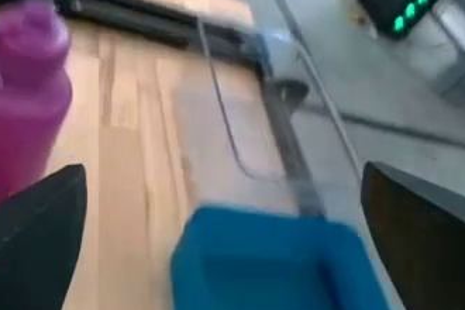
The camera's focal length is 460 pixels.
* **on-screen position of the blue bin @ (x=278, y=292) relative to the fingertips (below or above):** below
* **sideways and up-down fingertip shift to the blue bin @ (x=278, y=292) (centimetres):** right 7.8 / down 27.2
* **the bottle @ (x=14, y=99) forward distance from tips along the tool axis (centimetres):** 17.6
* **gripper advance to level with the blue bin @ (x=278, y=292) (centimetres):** 25.5
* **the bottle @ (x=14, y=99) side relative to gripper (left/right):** left
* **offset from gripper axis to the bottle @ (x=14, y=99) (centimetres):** left 12.0 / down 4.4
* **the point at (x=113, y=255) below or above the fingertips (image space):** below
